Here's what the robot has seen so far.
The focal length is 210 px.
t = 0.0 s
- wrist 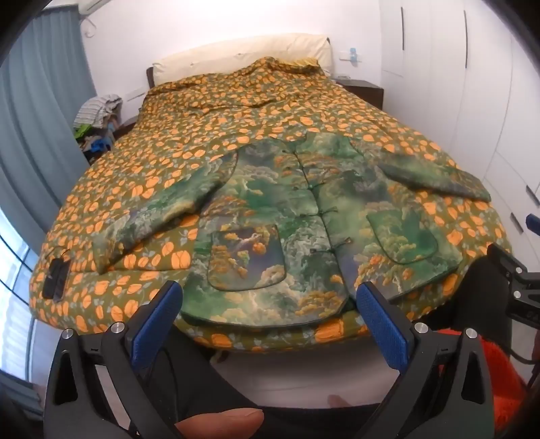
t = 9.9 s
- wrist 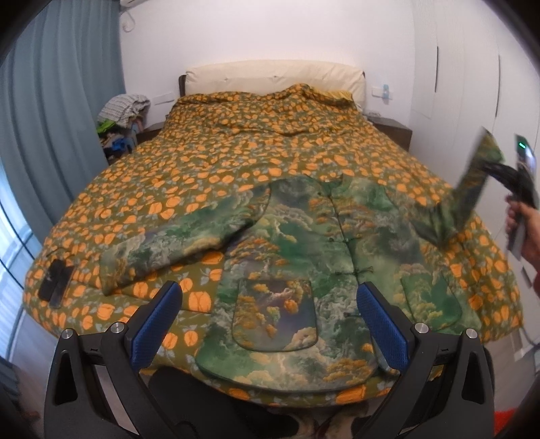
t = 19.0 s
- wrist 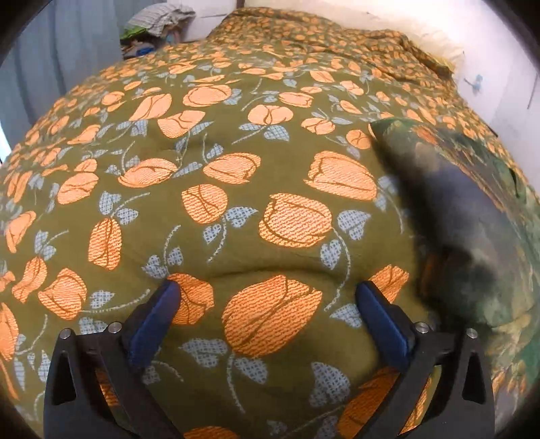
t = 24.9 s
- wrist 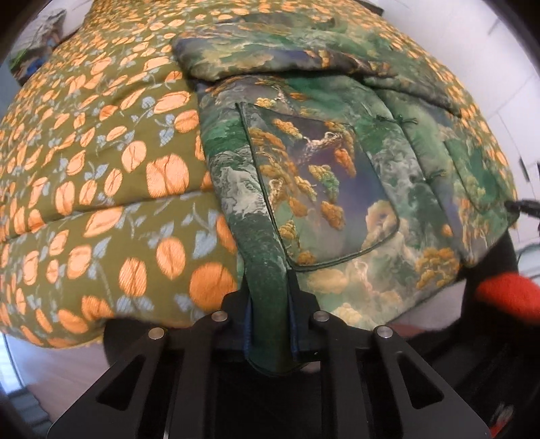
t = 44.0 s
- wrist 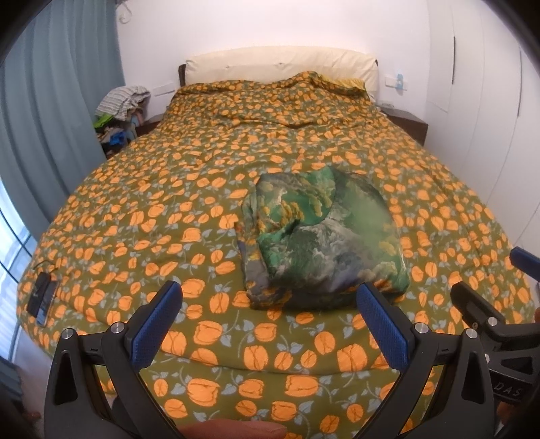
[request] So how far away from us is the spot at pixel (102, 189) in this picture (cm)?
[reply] approx. 70.0 cm
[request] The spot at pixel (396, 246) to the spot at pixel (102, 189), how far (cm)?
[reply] approx. 104.5 cm
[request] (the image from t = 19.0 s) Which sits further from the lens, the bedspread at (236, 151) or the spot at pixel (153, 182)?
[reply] the bedspread at (236, 151)
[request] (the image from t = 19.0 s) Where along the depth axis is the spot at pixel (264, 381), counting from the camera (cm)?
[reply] approx. 6.9 cm
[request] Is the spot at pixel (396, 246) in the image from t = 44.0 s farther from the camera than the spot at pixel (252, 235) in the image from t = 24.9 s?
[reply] yes
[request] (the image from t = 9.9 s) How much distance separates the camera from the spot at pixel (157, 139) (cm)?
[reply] approx. 132.1 cm
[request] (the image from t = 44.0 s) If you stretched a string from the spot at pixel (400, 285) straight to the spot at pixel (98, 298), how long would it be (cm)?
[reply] approx. 59.8 cm
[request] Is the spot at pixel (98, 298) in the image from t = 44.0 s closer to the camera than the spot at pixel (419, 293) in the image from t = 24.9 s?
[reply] no
